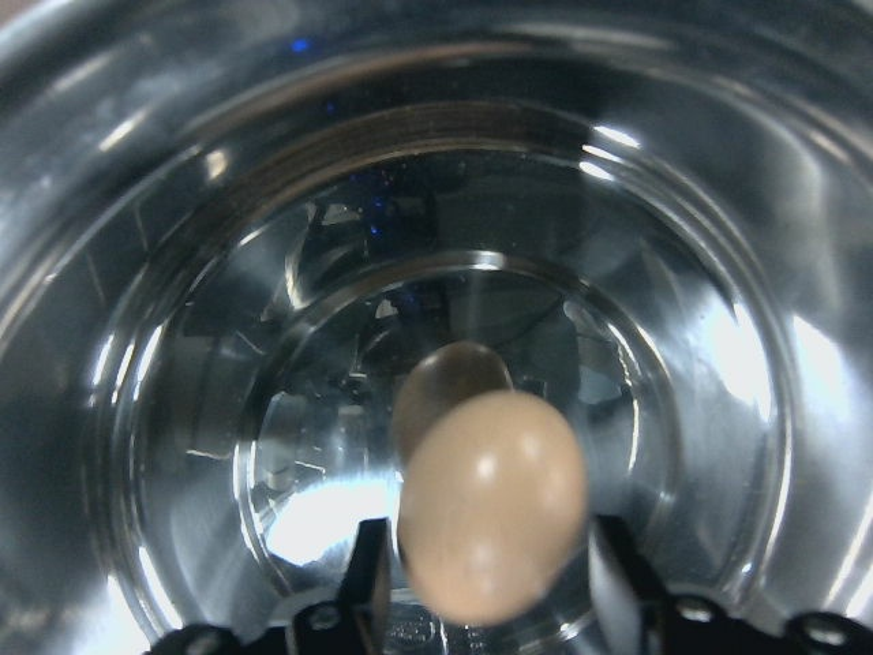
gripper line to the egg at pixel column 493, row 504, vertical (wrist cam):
up by 2.3 centimetres
